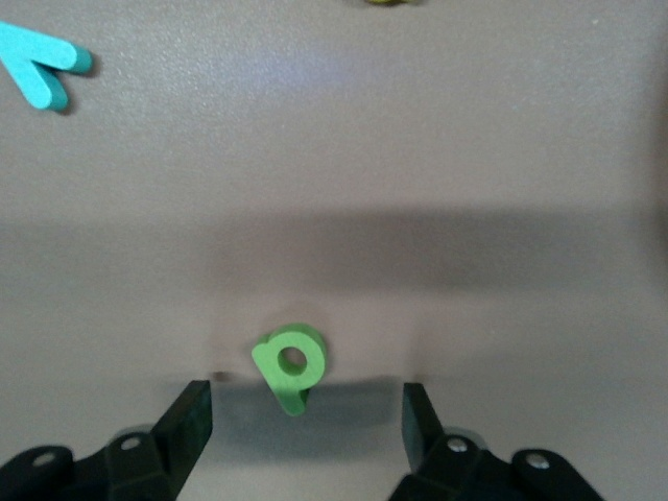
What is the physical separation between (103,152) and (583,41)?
0.164 metres

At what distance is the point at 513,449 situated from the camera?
162mm

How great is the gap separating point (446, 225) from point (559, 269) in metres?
0.045

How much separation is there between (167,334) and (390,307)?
0.085 metres

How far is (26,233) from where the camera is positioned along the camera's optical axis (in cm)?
14.4

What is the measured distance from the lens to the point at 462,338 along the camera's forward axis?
0.152 m

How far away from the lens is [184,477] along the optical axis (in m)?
0.127

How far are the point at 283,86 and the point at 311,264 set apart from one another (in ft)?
0.201

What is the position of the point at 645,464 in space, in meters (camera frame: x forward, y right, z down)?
(0.162, 0.125, 0.086)

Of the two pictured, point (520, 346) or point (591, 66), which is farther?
point (520, 346)

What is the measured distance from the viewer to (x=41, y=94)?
12.7 centimetres

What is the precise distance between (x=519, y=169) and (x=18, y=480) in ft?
0.547

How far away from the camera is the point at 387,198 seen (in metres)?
0.141

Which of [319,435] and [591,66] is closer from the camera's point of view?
[591,66]

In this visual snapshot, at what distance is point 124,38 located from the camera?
13.0 cm

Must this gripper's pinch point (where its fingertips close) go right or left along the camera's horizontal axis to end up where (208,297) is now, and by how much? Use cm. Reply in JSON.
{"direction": "left", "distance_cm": 3.7}

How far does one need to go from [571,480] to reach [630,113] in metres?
0.116

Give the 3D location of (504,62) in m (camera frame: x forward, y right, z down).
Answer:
(0.130, 0.055, -0.062)

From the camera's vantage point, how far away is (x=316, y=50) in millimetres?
130

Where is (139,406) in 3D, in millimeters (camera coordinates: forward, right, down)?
(159, -78, 61)

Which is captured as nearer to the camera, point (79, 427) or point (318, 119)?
point (318, 119)

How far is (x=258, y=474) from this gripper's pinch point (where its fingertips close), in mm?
39

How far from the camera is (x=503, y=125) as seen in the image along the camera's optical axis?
13.5 cm

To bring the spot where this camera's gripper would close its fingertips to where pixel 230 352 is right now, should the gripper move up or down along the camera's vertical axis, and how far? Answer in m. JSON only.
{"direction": "up", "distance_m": 0.022}

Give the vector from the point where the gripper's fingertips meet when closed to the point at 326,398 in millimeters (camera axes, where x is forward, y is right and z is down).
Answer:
(-6, 7, -3)
